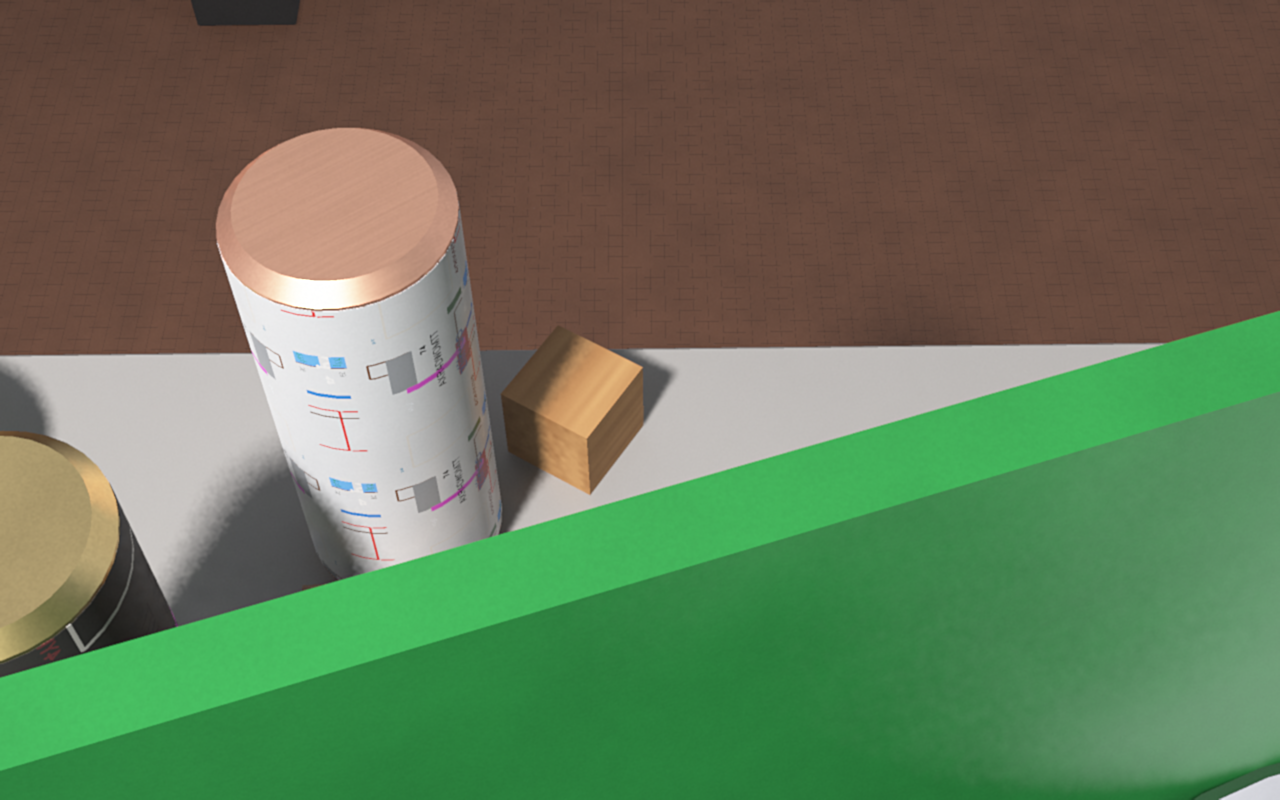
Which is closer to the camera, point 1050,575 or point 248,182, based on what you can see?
point 1050,575

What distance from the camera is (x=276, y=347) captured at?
0.374 m

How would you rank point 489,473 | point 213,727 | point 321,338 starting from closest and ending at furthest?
point 213,727
point 321,338
point 489,473

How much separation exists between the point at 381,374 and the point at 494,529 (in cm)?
9.7

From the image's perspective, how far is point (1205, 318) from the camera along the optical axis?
1586mm

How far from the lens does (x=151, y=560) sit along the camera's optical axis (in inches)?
18.58

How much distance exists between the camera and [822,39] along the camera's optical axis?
181.3cm

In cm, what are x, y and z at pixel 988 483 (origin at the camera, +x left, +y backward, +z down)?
(-4.6, -22.4, 1.1)

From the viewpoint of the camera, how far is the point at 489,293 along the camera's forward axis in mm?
1612

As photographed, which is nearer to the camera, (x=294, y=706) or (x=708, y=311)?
(x=294, y=706)

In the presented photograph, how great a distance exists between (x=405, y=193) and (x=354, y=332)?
0.108ft

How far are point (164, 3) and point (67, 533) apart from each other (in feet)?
5.433

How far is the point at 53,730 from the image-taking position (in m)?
0.203

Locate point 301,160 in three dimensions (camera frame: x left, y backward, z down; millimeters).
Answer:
(75, -376, -53)

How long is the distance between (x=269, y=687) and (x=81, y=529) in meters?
0.130

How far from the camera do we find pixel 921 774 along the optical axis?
30.4 cm

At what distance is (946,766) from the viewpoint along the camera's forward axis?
305mm

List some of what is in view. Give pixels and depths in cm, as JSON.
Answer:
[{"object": "can", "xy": [365, 343], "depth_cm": 36.8}]
